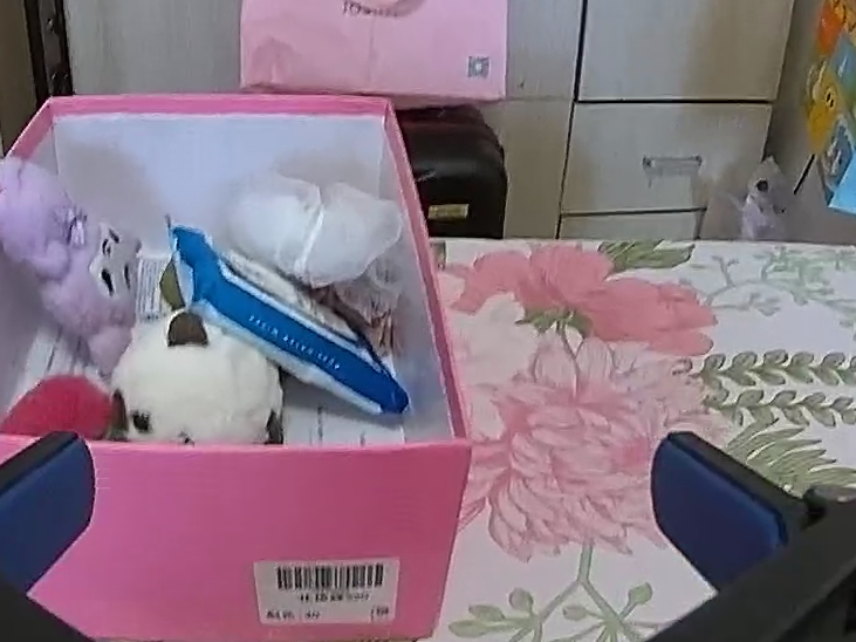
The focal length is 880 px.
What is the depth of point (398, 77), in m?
1.010
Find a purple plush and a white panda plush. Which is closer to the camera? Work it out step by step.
Purple plush: pixel (83, 266), depth ≈ 40.9 cm
White panda plush: pixel (187, 382), depth ≈ 35.0 cm
Depths: 35.0 < 40.9
Closer to the camera: white panda plush
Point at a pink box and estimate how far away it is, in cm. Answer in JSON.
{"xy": [180, 530], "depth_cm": 26.8}
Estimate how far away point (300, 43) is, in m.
1.003
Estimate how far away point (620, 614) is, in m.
0.322
